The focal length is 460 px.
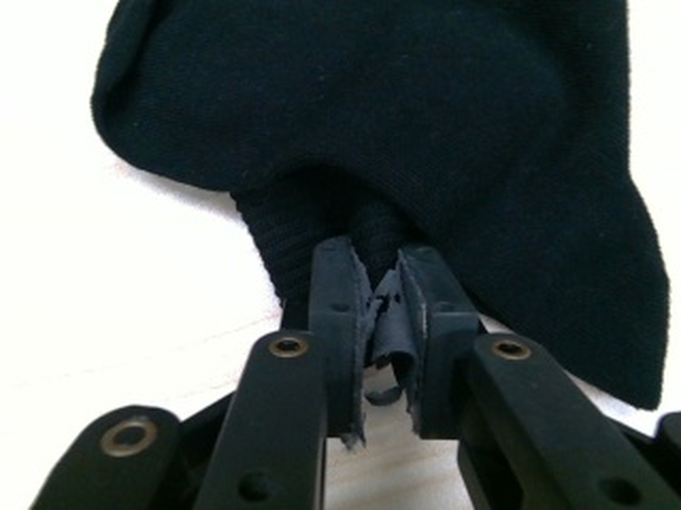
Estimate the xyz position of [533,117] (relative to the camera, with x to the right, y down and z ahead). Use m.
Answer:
(0.041, -0.029, 0.099)

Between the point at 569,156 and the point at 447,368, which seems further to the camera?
the point at 569,156

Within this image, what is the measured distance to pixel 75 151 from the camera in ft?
0.407

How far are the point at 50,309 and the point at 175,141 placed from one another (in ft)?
0.186

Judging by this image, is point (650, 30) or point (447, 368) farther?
point (650, 30)

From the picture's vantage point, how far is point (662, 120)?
11.8 cm

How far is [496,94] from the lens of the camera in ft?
0.374

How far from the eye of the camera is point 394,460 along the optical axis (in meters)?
0.104

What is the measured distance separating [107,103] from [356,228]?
0.200 ft

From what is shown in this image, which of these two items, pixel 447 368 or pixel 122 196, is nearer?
pixel 447 368

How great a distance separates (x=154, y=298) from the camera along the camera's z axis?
0.115 metres

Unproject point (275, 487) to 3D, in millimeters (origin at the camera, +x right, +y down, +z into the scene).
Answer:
(-7, 24, 48)

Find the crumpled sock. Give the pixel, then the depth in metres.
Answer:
(392, 117), 0.110 metres

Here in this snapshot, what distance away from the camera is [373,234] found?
3.82 inches

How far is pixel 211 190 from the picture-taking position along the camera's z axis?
10.6cm

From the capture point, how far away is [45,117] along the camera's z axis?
127 mm

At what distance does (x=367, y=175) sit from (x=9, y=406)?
0.339ft

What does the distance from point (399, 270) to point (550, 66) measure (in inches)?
2.22
